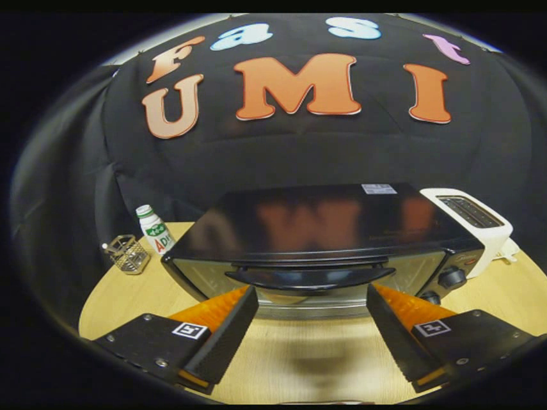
Measured from the camera, the farther of the small white bottle at [155, 229] and the dark curved handle at [310, 277] is the small white bottle.
Comparing the wooden table at [307, 356] with the surface at [148, 145], the nearer to the camera is the wooden table at [307, 356].
The black toaster oven at [320, 228] lies at roughly 9.1 inches from the camera.
The camera sees the white slot toaster at [476, 225] at a depth of 9.1 inches.
The surface at [305, 131] lies at roughly 23.7 inches from the camera.
